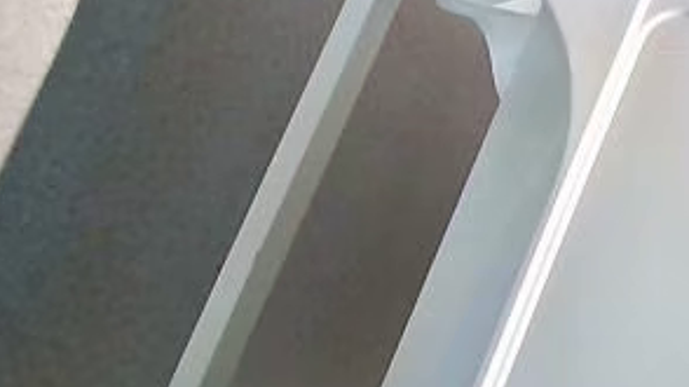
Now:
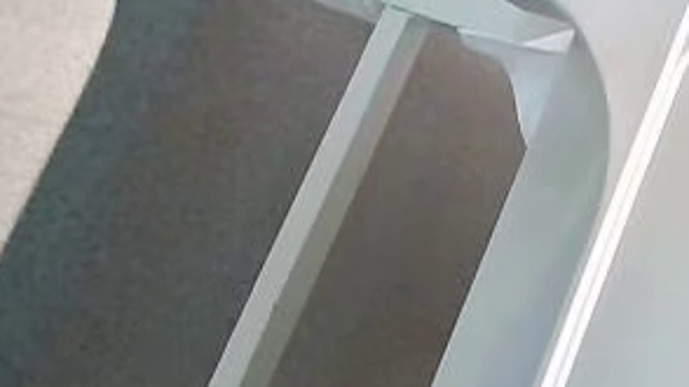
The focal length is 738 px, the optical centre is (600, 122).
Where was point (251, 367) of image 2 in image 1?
[238, 310]
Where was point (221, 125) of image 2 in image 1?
[201, 76]
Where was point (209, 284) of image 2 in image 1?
[194, 231]
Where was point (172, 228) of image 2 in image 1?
[155, 177]
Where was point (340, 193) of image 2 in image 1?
[321, 145]
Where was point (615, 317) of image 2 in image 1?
[575, 268]
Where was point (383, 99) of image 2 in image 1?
[361, 53]
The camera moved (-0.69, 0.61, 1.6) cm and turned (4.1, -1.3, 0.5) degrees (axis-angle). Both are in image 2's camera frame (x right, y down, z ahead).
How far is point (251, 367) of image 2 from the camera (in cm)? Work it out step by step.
Match in image 1: (238, 310)
Lens distortion: small
Corrected for the turn = (238, 310) rotated by (-4.1, 1.3, -0.5) degrees = (253, 368)
Shift in x = 253 − 251 = 2 px, too small to triangulate
Depth ≈ 50.7 cm
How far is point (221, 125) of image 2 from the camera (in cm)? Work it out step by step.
Match in image 1: (201, 76)
Lens distortion: small
Corrected for the turn = (201, 76) rotated by (-4.1, 1.3, -0.5) degrees = (223, 132)
Shift in y = 132 − 125 = 7 px, too small to triangulate
Depth ≈ 64.1 cm
